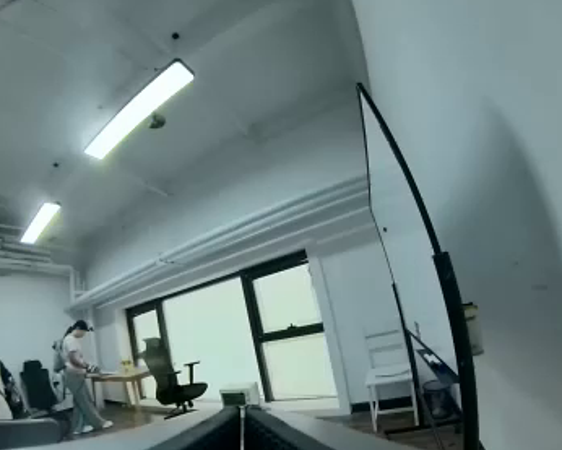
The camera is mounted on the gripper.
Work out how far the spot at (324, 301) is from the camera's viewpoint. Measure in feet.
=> 7.9 ft
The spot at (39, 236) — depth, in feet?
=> 10.4 ft
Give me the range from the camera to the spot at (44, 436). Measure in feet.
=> 0.3 ft
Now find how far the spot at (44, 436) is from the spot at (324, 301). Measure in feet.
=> 8.1 ft
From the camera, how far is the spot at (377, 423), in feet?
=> 5.4 ft
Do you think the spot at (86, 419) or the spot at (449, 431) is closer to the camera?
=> the spot at (449, 431)
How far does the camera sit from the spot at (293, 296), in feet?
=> 9.3 ft
